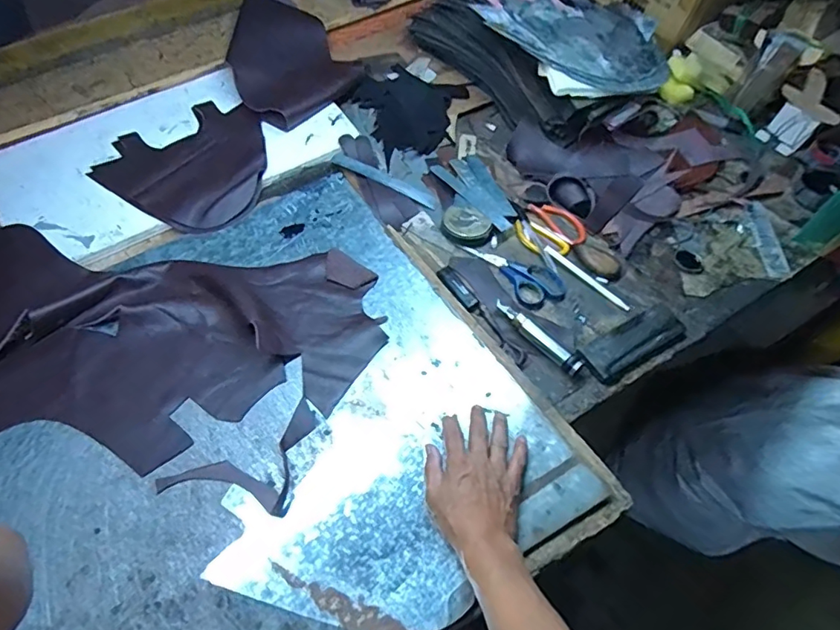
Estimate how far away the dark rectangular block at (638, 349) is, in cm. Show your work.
Opposite edges: (590, 372), (676, 316)
Actual span across the view ≈ 13.7 cm
Span in pixels = √((676 − 590)² + (372 − 316)²) = 103 px
Focal length ≈ 520 px
Distance = focal length × actual span ÷ span in pixels = 520 × 13.7 ÷ 103 = 69.2 cm
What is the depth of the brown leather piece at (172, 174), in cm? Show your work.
Opposite edges: (91, 168), (267, 167)
Actual span across the view ≈ 30.6 cm
Span in pixels = √((267 − 91)² + (168 − 167)²) = 176 px
Distance = focal length × actual span ÷ span in pixels = 520 × 30.6 ÷ 176 = 90.4 cm
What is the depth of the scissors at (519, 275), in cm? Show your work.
Opposite edges: (460, 247), (564, 297)
Actual span across the view ≈ 17.2 cm
Span in pixels = √((564 − 460)² + (297 − 247)²) = 115 px
Distance = focal length × actual span ÷ span in pixels = 520 × 17.2 ÷ 115 = 77.8 cm
